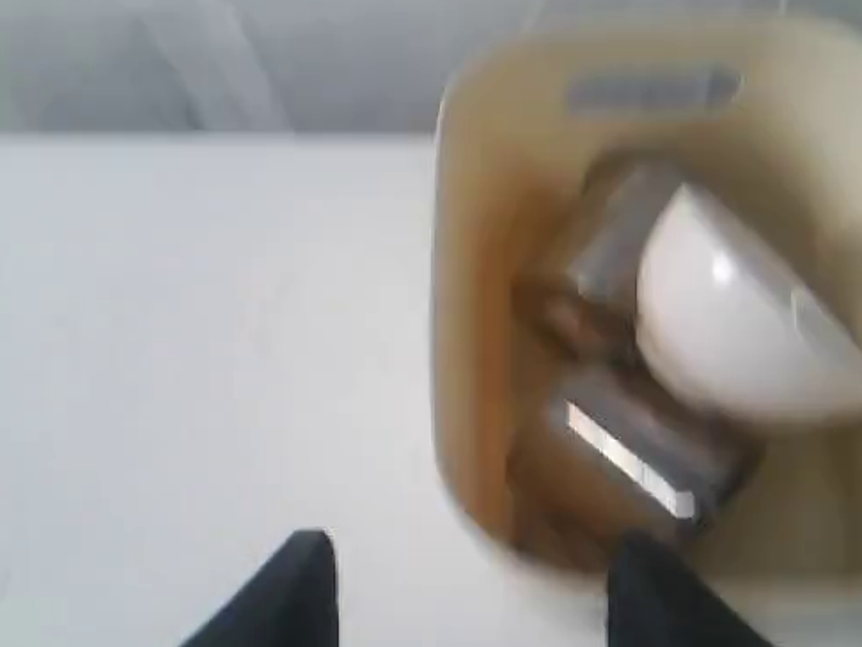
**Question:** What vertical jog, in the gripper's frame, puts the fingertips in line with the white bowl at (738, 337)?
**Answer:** Down by 0.030 m.

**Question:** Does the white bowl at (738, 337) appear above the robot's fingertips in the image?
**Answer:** Yes.

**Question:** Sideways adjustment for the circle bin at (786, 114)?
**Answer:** Right by 0.139 m.

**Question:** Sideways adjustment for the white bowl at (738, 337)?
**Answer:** Right by 0.097 m.

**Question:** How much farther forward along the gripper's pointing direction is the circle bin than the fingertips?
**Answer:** About 0.293 m.

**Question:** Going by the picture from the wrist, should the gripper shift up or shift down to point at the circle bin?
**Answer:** Up.

